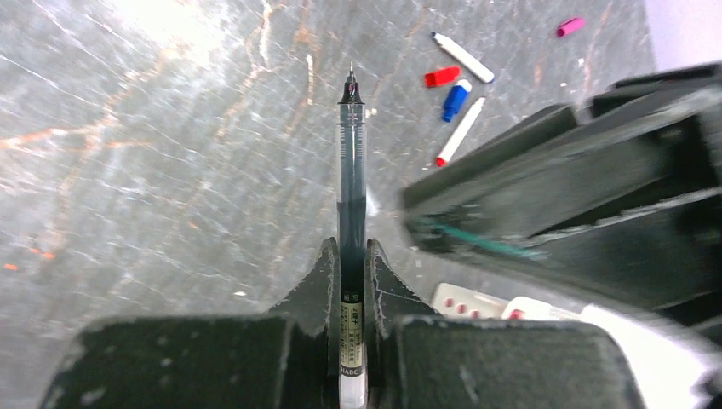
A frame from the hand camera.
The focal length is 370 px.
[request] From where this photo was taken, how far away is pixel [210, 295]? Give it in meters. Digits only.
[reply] 0.241
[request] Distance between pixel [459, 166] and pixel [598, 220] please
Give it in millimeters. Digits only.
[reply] 53
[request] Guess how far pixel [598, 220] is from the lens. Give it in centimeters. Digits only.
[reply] 10.8
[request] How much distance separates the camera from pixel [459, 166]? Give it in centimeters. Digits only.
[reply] 14.6
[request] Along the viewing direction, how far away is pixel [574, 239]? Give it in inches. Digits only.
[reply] 4.3
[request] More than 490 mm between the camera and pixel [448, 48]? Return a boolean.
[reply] false
